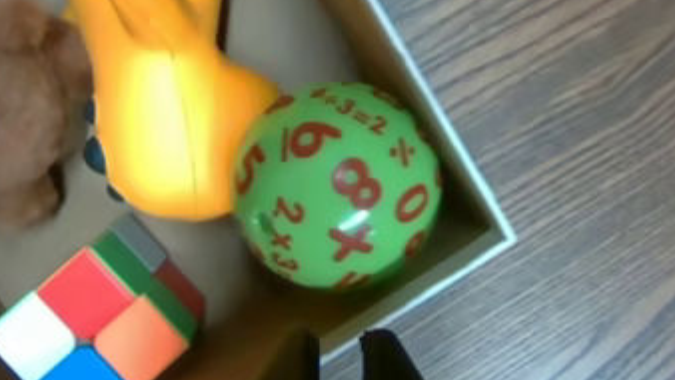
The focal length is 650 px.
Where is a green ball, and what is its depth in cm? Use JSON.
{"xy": [338, 183], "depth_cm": 17.5}
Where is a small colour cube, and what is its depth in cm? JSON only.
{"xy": [94, 333], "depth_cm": 22.2}
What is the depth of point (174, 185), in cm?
21.2
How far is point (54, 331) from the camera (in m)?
0.221
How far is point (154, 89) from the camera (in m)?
0.208
